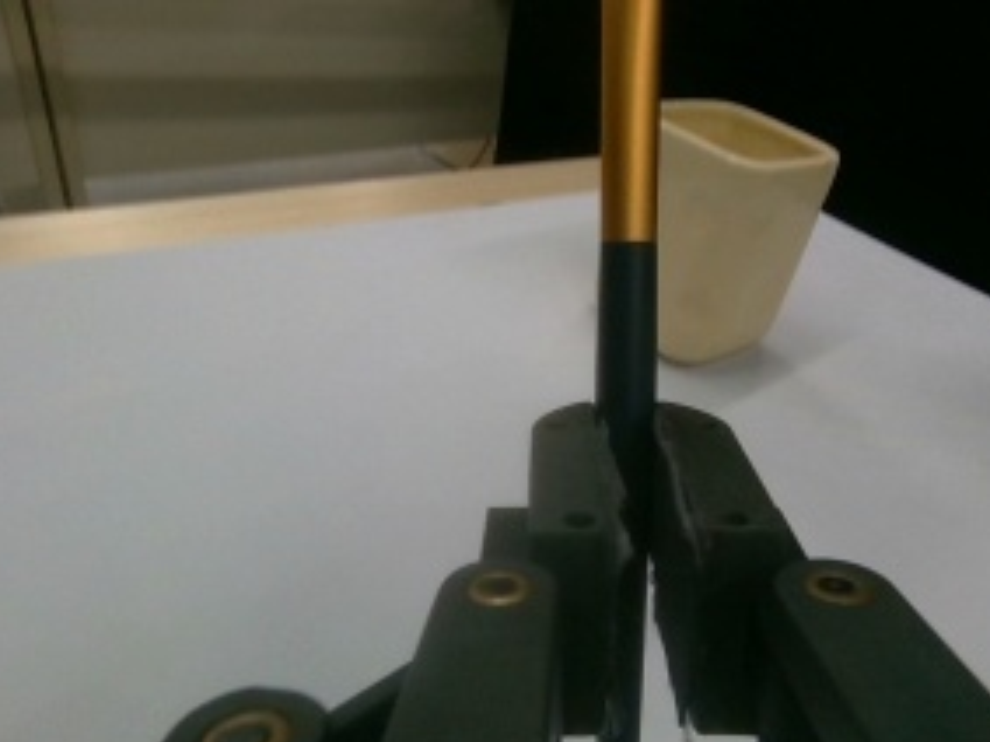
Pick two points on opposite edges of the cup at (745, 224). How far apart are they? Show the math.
True size ≈ 12.6 cm
Edges: (740, 347), (751, 110)
Size in pixels = sqrt((751 - 740)^2 + (347 - 110)^2) = 237 px
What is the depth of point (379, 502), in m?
0.28
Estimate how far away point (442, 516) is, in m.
0.28
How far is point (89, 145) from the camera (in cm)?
133.5
